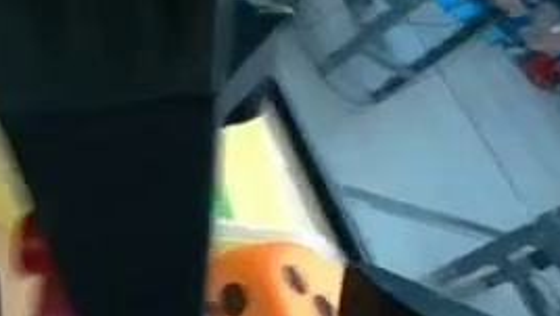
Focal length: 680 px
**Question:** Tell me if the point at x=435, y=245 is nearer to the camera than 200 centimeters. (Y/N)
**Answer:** N

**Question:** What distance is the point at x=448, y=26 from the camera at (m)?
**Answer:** Approximately 4.050 meters.

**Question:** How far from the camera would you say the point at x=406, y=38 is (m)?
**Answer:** Approximately 4.017 meters.

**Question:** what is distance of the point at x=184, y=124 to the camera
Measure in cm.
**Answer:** It's roughly 8.0 centimeters from the lens.

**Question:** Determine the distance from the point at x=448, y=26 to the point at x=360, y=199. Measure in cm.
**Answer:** About 156.6 centimeters apart.

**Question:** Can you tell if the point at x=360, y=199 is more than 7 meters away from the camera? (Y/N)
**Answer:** N

